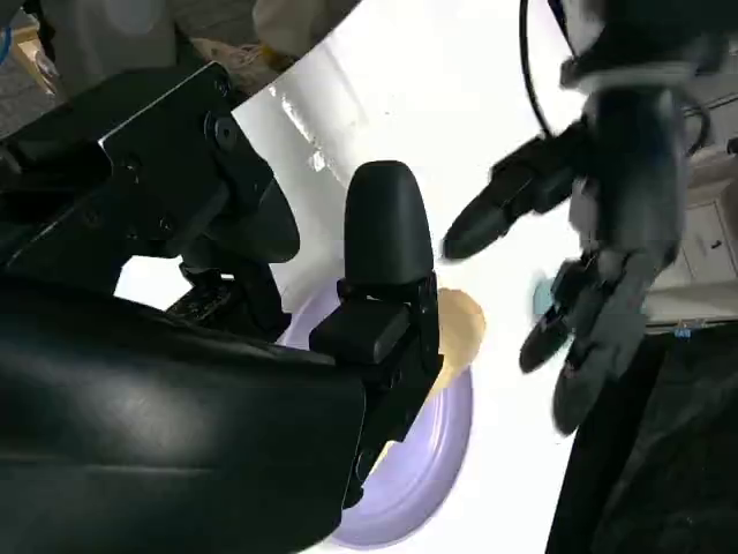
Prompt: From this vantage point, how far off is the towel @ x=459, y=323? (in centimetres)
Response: Estimated at 32.4 centimetres.

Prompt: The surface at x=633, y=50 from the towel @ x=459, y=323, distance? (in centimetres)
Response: Just about 19.2 centimetres.

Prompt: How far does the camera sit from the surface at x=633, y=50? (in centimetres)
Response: That's 18.9 centimetres.

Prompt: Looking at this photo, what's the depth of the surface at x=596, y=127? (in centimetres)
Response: It's 21.1 centimetres away.

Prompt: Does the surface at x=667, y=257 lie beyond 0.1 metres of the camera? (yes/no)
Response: Yes.

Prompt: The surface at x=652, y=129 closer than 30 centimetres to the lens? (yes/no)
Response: Yes.

